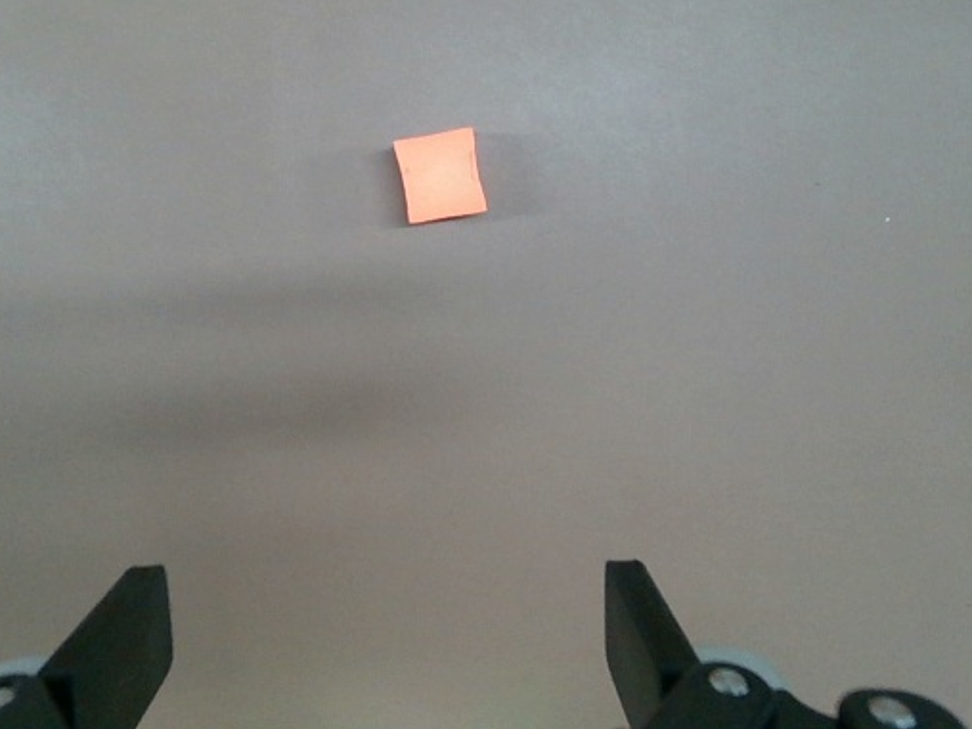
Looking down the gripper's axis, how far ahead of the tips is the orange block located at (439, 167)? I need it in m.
0.420 m
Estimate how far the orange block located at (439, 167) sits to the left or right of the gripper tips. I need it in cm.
Right 1.6 cm
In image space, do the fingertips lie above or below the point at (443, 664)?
Above
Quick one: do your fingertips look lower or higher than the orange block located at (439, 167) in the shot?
Lower
